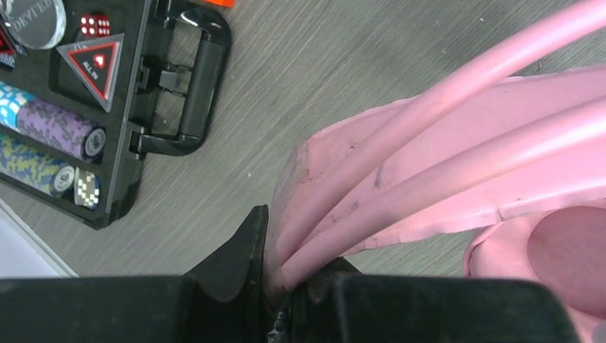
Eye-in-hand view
If you measured from the camera, would the surface at (441, 2) or the surface at (65, 268) be closer?
Options: the surface at (441, 2) | the surface at (65, 268)
the surface at (441, 2)

Depth of the surface at (593, 13) from the viewer?
Options: 0.08 meters | 0.11 meters
0.08 meters

How far is the surface at (557, 55) away from the surface at (441, 2)?
Options: 0.10 meters | 0.04 meters
0.10 meters

Which lies at a shorter distance from the camera: the surface at (169, 96) or the surface at (557, 55)?
Options: the surface at (169, 96) | the surface at (557, 55)
the surface at (557, 55)

Estimate depth: the surface at (12, 281).
0.03 meters

